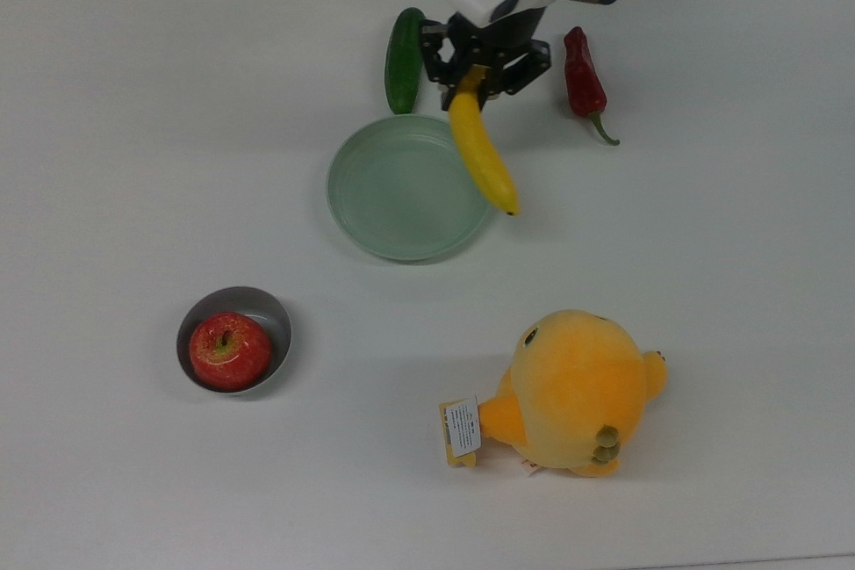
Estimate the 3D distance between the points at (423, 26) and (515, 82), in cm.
11.1
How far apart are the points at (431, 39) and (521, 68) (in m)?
0.103
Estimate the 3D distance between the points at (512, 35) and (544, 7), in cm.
3.7
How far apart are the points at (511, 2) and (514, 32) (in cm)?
6.1
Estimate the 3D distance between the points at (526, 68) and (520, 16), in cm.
10.2
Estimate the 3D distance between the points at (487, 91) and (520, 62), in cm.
4.4
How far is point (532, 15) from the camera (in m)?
0.688
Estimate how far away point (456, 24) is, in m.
0.725
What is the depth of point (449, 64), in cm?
79.2
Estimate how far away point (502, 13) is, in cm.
64.1
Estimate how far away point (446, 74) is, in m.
0.784
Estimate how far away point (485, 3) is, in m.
0.618
